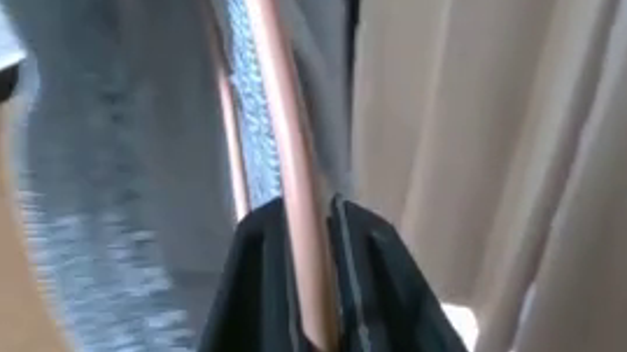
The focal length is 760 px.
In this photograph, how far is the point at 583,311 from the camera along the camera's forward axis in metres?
1.048

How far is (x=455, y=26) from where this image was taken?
0.983 metres

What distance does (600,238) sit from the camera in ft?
3.150

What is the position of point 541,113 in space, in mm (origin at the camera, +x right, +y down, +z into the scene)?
(267, -71, 928)

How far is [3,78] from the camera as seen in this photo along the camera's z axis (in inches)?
82.30

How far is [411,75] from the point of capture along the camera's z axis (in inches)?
43.36

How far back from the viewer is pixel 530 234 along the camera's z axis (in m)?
1.056

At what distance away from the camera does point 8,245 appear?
1639 millimetres

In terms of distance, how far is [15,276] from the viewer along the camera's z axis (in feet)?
5.175

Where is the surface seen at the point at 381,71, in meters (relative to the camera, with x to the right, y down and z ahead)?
(0.092, -0.145, 1.100)

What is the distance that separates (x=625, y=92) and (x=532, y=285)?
14.78 inches

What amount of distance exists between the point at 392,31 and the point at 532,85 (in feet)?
0.732

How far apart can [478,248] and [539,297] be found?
0.111 meters

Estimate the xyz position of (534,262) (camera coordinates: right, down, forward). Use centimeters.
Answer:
(31.0, 12.4, 108.8)

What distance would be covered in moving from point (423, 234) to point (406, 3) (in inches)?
15.39

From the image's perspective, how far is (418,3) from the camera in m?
1.020
